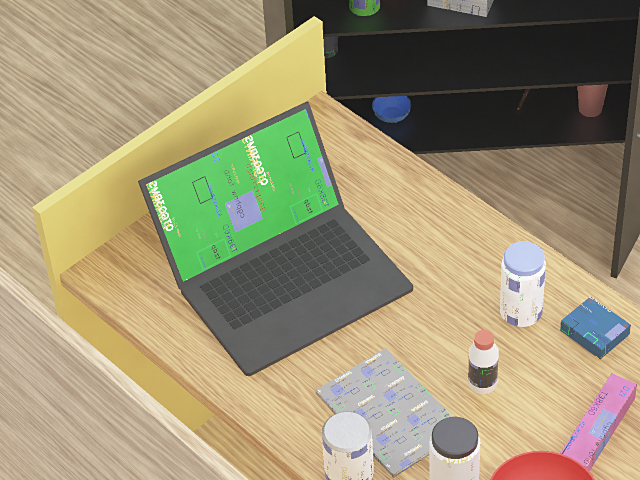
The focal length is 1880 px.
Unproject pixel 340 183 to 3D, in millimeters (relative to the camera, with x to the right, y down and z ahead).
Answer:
(35, -98, 3240)

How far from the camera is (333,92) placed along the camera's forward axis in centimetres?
406.5

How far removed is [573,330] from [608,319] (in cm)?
6.0

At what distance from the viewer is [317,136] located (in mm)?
3136

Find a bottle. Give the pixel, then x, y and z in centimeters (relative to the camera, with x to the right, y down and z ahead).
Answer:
(483, 363), at (25.0, 18.9, 286.7)

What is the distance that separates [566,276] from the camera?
307.7 cm

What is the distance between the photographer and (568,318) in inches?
117.45

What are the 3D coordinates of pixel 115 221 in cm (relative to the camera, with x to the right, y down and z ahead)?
(-34.5, -3.1, 316.2)

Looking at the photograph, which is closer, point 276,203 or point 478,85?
point 276,203

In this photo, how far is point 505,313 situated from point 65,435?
72.2 centimetres

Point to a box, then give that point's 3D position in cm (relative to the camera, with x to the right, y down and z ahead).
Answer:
(595, 327), at (43.6, 13.8, 296.9)

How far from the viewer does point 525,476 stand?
9.160 ft

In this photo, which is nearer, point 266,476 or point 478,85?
point 266,476

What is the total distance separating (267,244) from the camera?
3135 millimetres

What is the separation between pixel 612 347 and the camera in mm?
2967

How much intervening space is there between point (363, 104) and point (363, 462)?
65.37 inches

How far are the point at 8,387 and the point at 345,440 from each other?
55.9 cm

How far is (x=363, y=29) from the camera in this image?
392.4cm

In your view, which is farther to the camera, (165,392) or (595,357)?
(165,392)
